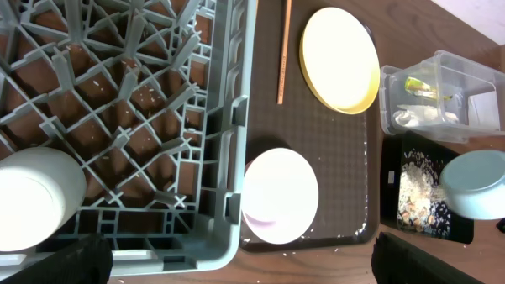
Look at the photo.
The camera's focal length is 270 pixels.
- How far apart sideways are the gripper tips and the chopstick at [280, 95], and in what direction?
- 6.3 cm right
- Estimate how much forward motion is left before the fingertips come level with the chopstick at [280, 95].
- About 33.6 cm
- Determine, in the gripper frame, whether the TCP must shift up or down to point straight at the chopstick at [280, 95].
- Down
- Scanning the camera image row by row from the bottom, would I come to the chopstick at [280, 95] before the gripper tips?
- No
